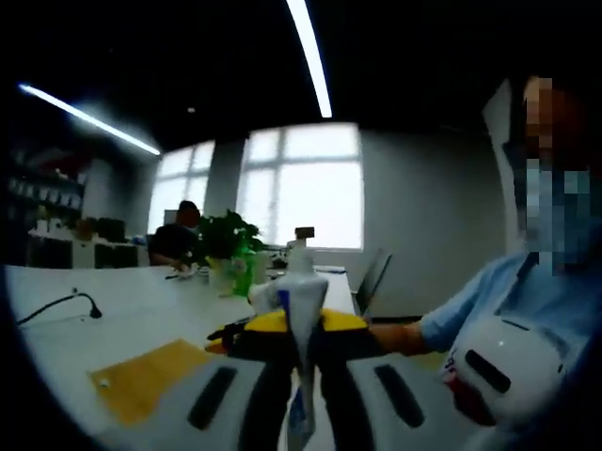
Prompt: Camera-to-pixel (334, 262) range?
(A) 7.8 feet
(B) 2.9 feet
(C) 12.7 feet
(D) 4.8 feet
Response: A

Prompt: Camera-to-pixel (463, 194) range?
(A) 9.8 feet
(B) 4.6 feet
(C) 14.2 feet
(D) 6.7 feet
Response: D

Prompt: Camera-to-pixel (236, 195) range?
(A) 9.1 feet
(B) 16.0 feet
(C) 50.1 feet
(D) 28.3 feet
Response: A

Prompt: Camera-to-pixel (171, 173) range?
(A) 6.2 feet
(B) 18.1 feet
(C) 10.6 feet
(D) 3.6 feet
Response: C

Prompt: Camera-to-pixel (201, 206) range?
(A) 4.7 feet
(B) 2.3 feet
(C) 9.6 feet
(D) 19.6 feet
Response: C

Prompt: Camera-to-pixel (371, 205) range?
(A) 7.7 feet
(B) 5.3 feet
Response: A

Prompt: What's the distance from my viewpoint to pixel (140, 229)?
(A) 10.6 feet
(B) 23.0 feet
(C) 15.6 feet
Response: A

